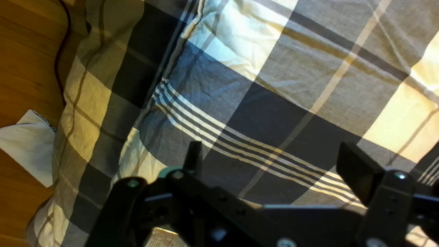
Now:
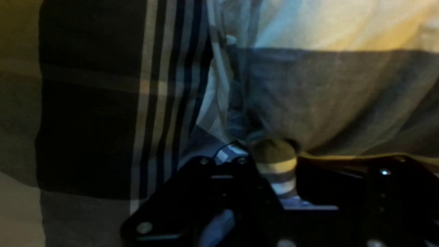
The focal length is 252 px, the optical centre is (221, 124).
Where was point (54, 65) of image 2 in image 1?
[131, 48]
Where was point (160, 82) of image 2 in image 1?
[166, 69]
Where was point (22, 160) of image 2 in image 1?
[108, 78]
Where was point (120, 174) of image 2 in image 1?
[141, 96]
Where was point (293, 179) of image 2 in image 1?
moved
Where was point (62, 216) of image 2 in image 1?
[115, 104]
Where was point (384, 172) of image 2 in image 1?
on the gripper
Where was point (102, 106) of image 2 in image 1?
[143, 69]
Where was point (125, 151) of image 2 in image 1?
[146, 88]
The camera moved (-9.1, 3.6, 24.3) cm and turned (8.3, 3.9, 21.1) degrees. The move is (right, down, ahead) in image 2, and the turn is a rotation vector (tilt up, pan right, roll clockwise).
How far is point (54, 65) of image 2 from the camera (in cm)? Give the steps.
In image 1: (131, 48)
Lens distortion: small
Without the rotation = (131, 48) rotated by (-8.3, -3.9, -21.1) degrees = (99, 124)
Parallax in y = 124 − 65 = 59 px
Pixels from centre = 124 − 124 = 0 px
Depth = (focal length × move down − pixels from centre × move ahead) / parallax = (252 × 3.6 − 0 × 24.3) / 59 = (907.2 − 0) / 59 = 907.2 / 59 = 15.4 cm
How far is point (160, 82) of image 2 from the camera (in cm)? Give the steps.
In image 1: (166, 69)
Lens distortion: small
Without the rotation = (166, 69) rotated by (-8.3, -3.9, -21.1) degrees = (139, 131)
Parallax in y = 131 − 82 = 49 px
Pixels from centre = 131 − 124 = 7 px
Depth = (focal length × move down − pixels from centre × move ahead) / parallax = (252 × 3.6 − 7 × 24.3) / 49 = (907.2 − 170.1) / 49 = 737.1 / 49 = 15.0 cm
